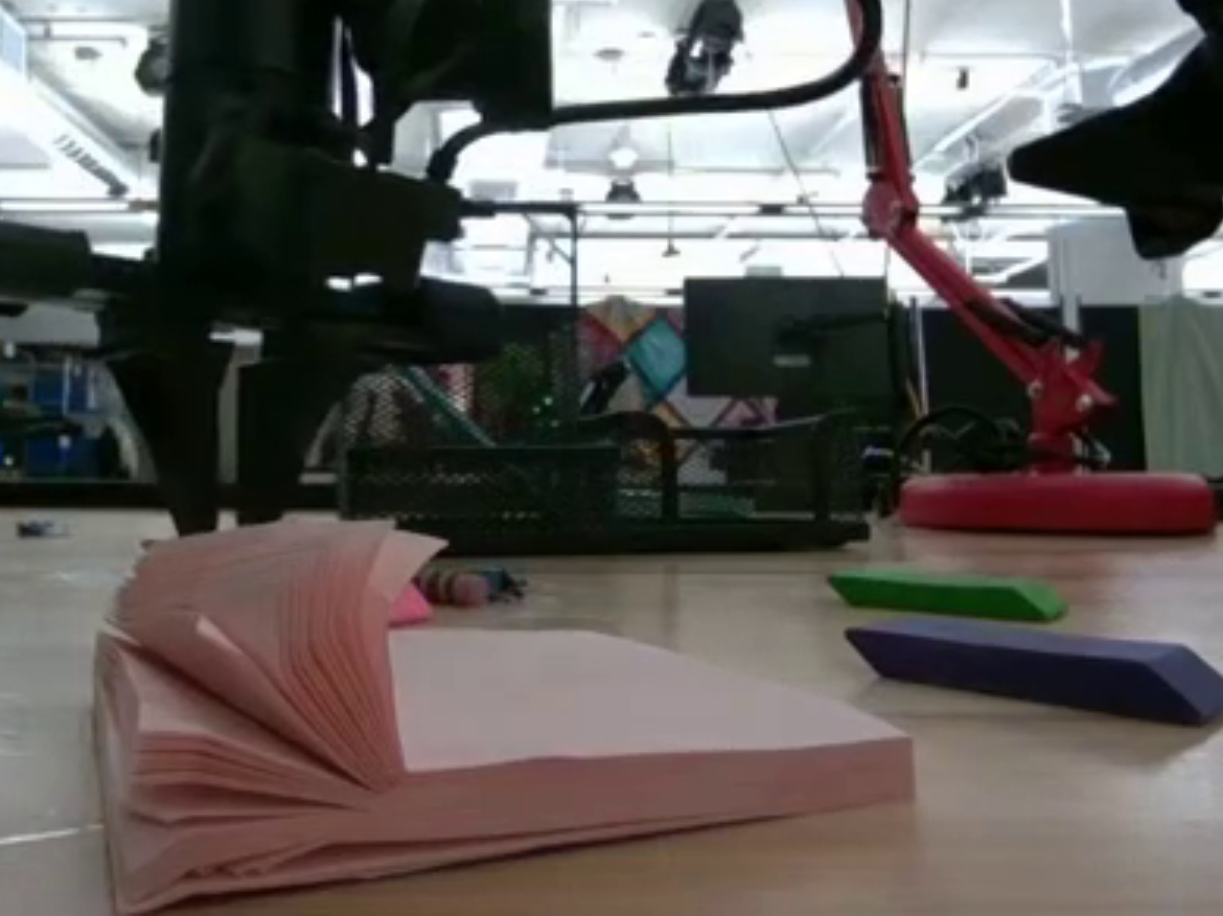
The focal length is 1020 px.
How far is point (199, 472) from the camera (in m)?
0.314
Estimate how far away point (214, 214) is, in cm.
30.5
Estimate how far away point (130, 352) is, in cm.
30.4
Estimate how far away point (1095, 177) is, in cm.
40.4
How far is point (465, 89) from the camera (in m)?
0.338
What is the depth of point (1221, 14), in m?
0.423
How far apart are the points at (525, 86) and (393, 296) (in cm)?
8.7
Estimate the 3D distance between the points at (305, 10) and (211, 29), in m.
0.031
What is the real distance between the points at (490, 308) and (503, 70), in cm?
8.3
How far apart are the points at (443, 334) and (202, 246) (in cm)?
8.9
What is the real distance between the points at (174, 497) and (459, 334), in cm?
10.8
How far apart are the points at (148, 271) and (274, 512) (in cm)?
8.7
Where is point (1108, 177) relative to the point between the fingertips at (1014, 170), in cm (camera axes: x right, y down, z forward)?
2.6, 0.6, -2.1
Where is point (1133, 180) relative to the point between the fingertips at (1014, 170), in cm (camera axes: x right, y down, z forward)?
3.3, 0.8, -2.6
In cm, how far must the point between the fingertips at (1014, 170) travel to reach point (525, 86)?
22.5
